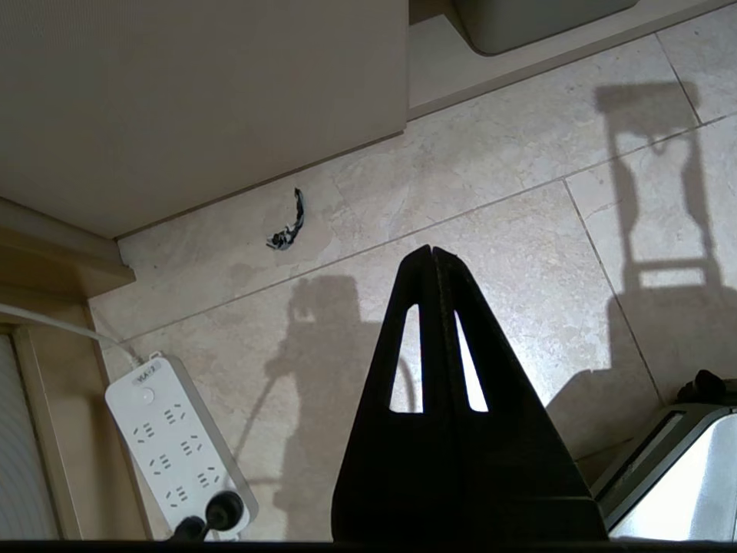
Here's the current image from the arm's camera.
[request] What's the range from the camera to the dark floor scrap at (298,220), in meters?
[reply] 0.631m
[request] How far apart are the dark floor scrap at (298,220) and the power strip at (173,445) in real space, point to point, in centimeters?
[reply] 30.2cm
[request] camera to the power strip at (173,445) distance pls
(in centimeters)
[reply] 57.1cm
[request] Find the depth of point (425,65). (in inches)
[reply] 24.1in
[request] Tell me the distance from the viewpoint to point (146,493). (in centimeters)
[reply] 59.0cm
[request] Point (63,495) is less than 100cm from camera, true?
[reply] Yes
